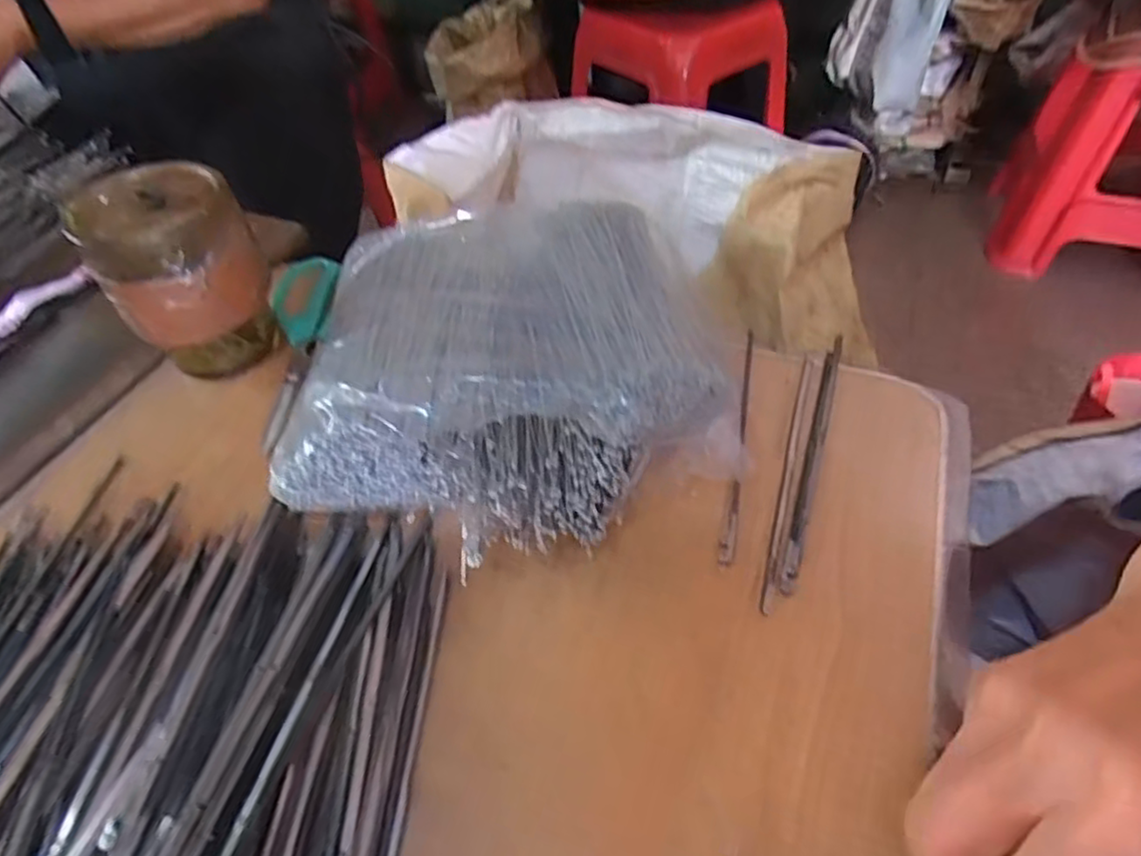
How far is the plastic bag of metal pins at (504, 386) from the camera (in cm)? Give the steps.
Opposite edges: (274, 445), (739, 442)
True size ≈ 25.6 cm
Size in pixels = √((739 - 274)² + (445 - 442)²) = 465 px
Focal length ≈ 680 px
Distance = focal length · true size / size in pixels = 680 · 25.6 / 465 = 37.4 cm
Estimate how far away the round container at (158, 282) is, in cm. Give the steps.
Opposite edges: (122, 170), (239, 373)
True size ≈ 14.0 cm
Size in pixels = √((239 - 122)² + (373 - 170)²) = 234 px
Distance = focal length · true size / size in pixels = 680 · 14.0 / 234 = 40.7 cm
